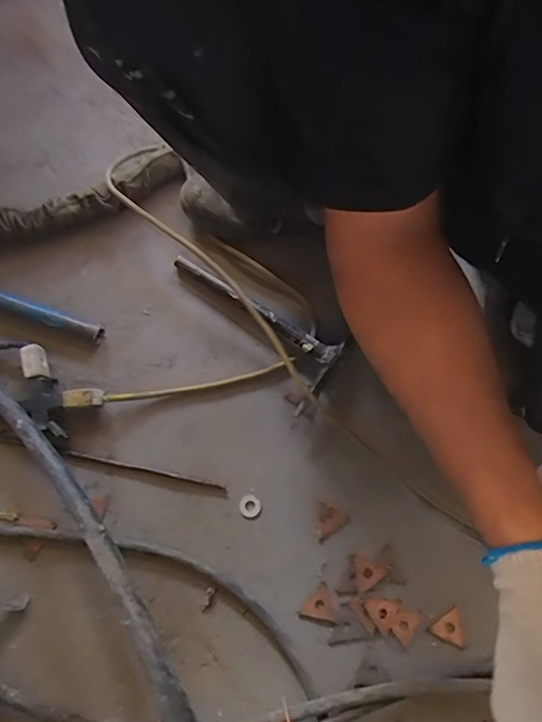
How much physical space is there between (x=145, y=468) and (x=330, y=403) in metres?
0.23

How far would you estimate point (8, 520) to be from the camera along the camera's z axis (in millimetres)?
549

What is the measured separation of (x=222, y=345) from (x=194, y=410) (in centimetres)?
8.8

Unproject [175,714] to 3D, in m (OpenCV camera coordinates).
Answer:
(-0.055, 0.205, 0.291)

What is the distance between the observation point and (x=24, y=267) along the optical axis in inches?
26.91

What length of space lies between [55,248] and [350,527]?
0.51m

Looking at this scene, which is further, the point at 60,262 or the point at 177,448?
the point at 60,262

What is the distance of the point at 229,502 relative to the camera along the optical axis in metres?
0.56

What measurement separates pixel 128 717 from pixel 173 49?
0.58m

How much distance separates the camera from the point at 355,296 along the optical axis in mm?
327

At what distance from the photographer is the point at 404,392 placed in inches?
12.08

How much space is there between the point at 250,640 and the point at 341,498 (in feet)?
0.58

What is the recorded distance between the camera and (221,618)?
53.0 cm

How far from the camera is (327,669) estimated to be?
20.34 inches

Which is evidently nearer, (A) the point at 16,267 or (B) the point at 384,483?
(B) the point at 384,483

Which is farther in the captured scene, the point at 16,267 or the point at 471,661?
the point at 16,267

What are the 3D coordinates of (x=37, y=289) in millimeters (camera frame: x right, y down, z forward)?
(-303, -93, 653)

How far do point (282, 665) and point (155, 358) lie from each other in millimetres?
365

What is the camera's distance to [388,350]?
0.31m

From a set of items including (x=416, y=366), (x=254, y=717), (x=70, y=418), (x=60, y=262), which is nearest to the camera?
(x=416, y=366)

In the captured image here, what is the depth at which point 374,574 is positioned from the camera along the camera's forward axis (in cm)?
54.7

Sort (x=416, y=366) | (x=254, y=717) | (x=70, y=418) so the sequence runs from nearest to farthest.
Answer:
(x=416, y=366) < (x=254, y=717) < (x=70, y=418)

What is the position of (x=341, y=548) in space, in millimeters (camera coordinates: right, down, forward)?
(78, 207, 553)
